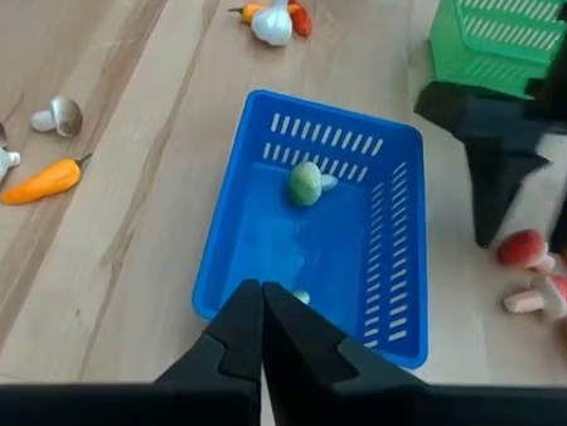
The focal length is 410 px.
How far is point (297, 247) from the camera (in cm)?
27.2
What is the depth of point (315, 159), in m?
0.288
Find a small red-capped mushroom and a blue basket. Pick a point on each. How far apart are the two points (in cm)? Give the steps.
Small red-capped mushroom: at (547, 296), depth ≈ 25.6 cm
Blue basket: at (338, 250), depth ≈ 27.4 cm
Difference in the image plane ≈ 13.1 cm
Depth difference = 27.4 - 25.6 = 1.8 cm
Distance = √(difference in the image plane² + depth difference²) = √(13.1² + 1.8²) = 13.2 cm
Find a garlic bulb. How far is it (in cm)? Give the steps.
Position in the image: (270, 24)
Edges: (251, 23), (291, 23)
Size in the image = 291 - 251 = 40 px
True size ≈ 3.5 cm
Distance from the camera = focal length · true size / size in the image = 410 · 3.5 / 40 = 35.9 cm
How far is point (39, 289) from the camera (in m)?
0.243
